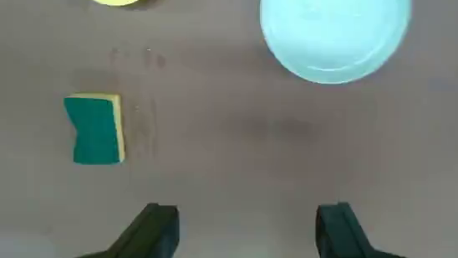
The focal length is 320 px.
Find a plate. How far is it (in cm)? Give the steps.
Position in the image: (335, 2)
Edges: (260, 6), (410, 6)
Apparent size = 410 - 260 = 150 px
True size ≈ 18.5 cm
Distance = focal length · true size / apparent size = 320 · 18.5 / 150 = 39.5 cm
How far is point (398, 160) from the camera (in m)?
0.49
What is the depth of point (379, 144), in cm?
48.0
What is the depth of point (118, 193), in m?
0.53
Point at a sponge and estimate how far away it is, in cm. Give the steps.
Position in the image: (94, 112)
Edges: (76, 130), (121, 126)
Apparent size = √((121 - 76)² + (130 - 126)²) = 45 px
True size ≈ 6.2 cm
Distance = focal length · true size / apparent size = 320 · 6.2 / 45 = 44.1 cm
